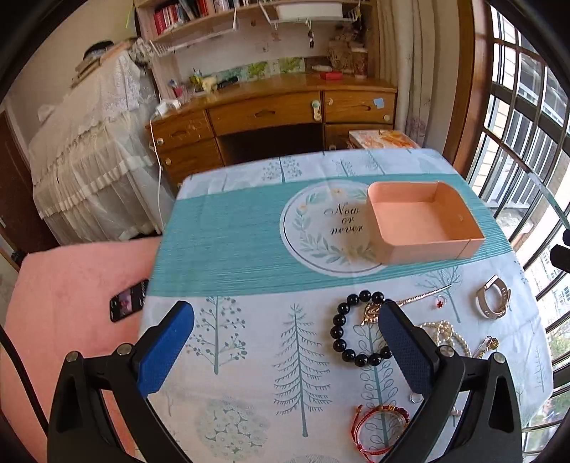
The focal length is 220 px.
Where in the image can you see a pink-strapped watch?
(493, 297)

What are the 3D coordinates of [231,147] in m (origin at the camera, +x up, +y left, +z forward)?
(0.499, 0.280, 1.071)

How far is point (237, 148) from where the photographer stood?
113.3 cm

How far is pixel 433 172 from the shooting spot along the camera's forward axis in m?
0.397

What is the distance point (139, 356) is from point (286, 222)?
31.0 cm

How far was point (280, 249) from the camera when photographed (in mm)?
324

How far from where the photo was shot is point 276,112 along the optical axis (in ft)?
2.705

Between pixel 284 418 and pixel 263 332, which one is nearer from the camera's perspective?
pixel 284 418

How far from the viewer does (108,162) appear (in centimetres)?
83.3

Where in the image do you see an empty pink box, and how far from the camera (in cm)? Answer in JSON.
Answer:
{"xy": [420, 224], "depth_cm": 31.1}

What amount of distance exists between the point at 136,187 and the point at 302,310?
1.147 metres

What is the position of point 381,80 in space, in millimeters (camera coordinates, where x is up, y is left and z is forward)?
(803, -489, 790)

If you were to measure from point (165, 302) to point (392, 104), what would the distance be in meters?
1.070

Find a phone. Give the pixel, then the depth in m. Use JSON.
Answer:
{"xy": [128, 301], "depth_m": 0.449}

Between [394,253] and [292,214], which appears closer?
[394,253]

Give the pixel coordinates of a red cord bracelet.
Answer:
(379,426)

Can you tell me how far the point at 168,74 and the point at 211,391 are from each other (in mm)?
1482

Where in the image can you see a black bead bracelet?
(356, 335)

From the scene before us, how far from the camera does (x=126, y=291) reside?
0.470 meters

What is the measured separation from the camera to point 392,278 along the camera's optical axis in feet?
0.874

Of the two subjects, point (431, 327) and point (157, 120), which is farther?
point (157, 120)

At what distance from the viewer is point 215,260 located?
1.073 ft

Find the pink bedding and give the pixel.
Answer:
(71, 285)
